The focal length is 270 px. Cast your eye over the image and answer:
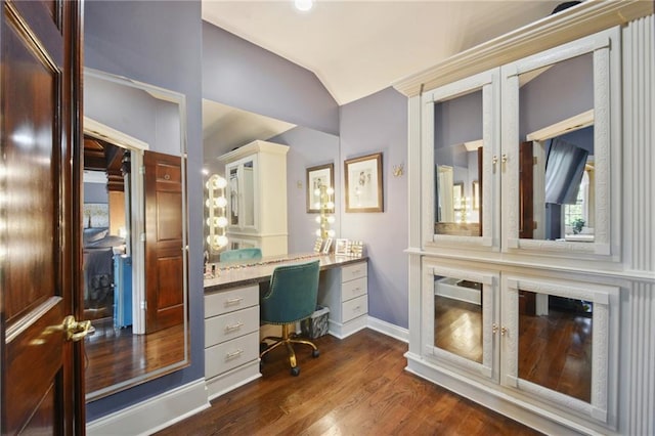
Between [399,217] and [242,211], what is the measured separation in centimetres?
154

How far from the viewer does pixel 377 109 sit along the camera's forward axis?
2.85m

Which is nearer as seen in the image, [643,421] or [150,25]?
[643,421]

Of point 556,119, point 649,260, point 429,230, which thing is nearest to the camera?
point 649,260

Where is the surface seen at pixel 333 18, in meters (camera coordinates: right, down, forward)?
(0.05, -1.66, 2.24)

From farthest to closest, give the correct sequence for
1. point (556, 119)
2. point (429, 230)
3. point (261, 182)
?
point (261, 182) > point (429, 230) > point (556, 119)

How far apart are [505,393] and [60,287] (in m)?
2.32

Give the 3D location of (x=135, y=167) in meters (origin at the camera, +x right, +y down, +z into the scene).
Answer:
(-1.15, -0.30, 1.60)

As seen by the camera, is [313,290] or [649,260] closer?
[649,260]

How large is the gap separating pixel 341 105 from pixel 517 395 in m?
3.05

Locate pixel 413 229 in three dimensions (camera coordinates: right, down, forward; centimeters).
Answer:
(69, 9, 213)

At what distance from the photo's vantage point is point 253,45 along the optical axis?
8.03 feet

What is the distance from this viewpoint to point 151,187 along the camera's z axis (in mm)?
1664

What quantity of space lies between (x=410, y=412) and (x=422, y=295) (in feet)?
2.54

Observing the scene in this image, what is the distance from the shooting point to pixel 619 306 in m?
1.34

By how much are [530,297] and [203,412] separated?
7.17ft

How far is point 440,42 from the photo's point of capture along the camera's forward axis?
2271 millimetres

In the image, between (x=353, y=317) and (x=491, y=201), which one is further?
(x=353, y=317)

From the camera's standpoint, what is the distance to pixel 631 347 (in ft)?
4.30

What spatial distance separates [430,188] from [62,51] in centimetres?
202

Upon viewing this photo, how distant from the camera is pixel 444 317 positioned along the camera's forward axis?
200 centimetres

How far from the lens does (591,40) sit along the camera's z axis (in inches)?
54.4

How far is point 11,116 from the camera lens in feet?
1.86
